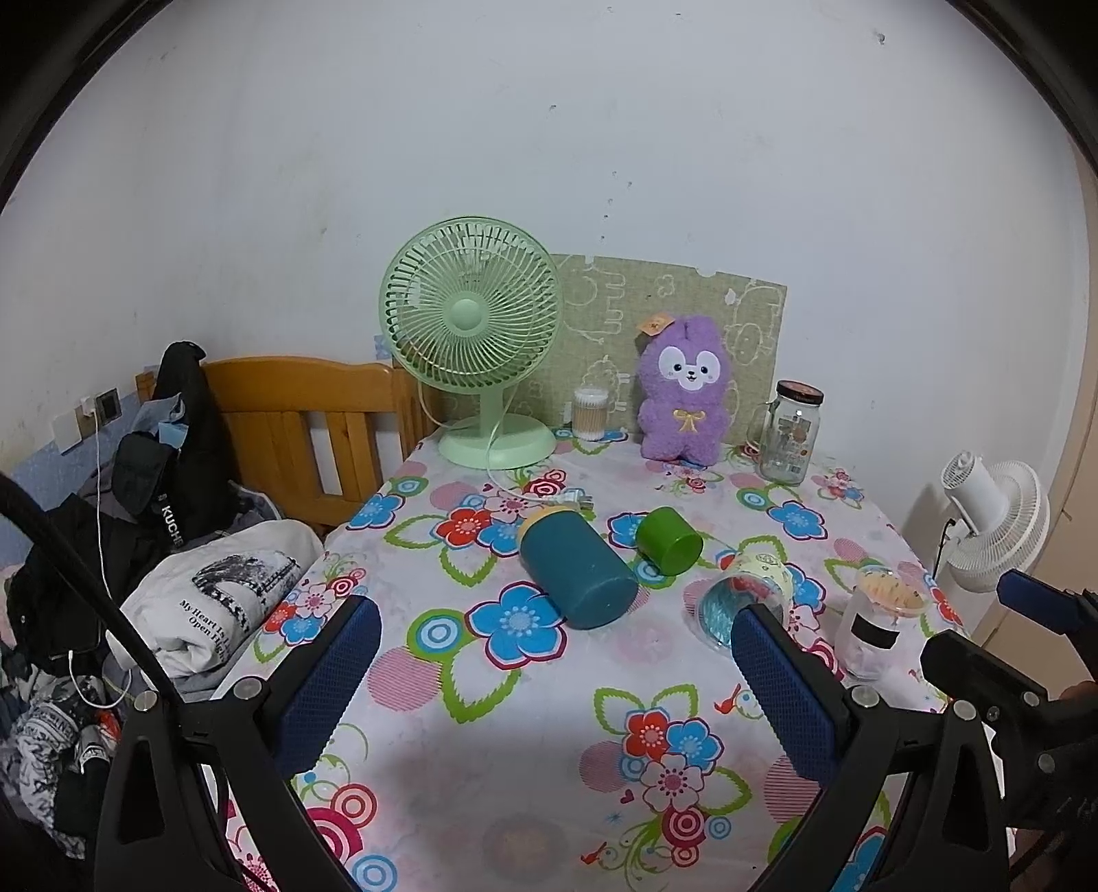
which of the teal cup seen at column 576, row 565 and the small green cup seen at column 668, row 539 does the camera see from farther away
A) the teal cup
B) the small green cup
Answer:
B)
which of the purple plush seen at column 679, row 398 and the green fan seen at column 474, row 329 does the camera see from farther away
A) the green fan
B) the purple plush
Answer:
B)
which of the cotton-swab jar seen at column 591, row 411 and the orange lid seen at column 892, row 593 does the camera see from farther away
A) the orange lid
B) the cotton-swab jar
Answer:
B)
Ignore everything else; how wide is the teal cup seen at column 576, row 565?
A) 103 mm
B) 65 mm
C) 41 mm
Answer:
B)
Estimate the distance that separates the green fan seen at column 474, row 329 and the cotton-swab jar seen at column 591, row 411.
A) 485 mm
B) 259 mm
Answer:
B)
